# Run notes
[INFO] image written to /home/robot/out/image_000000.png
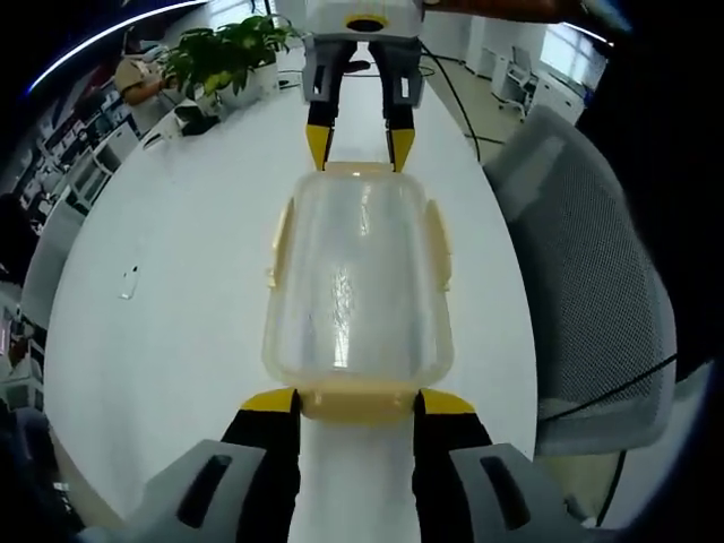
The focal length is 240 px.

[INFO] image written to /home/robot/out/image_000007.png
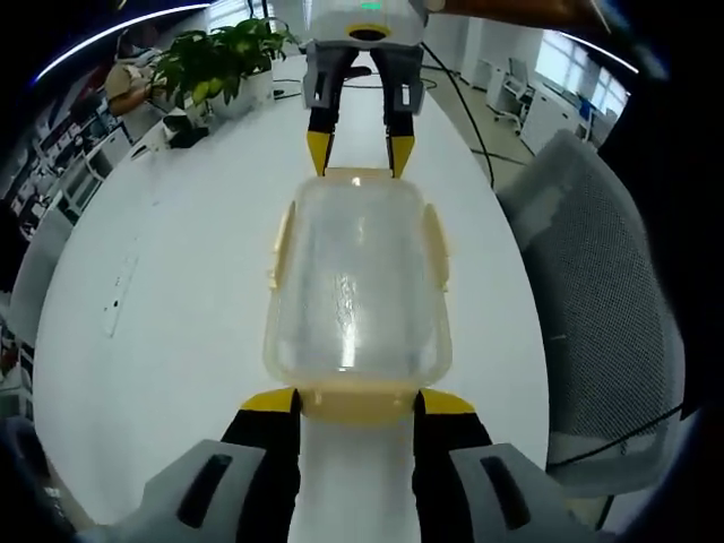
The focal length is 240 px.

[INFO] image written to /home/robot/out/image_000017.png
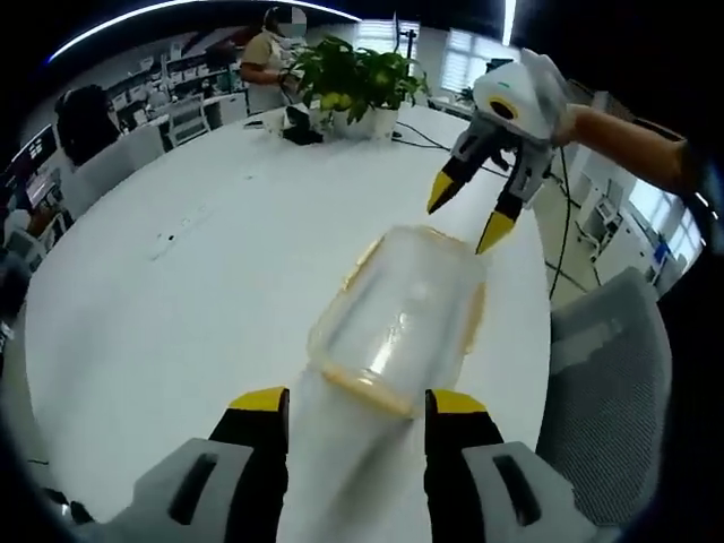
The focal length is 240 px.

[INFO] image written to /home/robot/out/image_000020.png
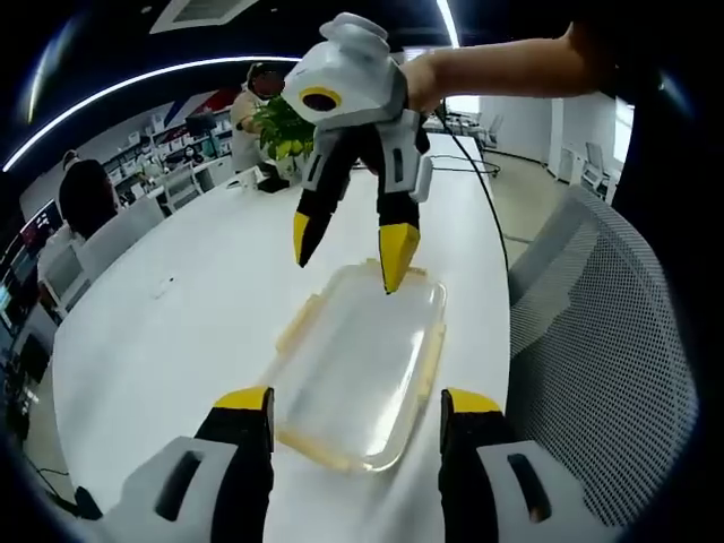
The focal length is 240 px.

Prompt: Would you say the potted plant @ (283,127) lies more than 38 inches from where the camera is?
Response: Nope.

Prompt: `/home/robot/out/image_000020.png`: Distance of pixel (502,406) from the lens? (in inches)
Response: About 7 inches.

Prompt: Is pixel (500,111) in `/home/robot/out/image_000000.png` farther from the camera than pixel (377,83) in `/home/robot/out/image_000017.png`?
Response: Yep.

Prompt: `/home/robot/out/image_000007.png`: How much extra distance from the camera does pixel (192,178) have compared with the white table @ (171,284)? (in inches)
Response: About 4 inches.

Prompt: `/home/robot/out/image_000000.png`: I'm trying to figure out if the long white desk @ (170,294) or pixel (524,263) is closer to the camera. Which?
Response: The long white desk @ (170,294).

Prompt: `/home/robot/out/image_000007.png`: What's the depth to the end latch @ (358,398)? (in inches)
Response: About 4 inches.

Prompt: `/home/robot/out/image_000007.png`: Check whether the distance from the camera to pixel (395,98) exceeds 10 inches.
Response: Nope.

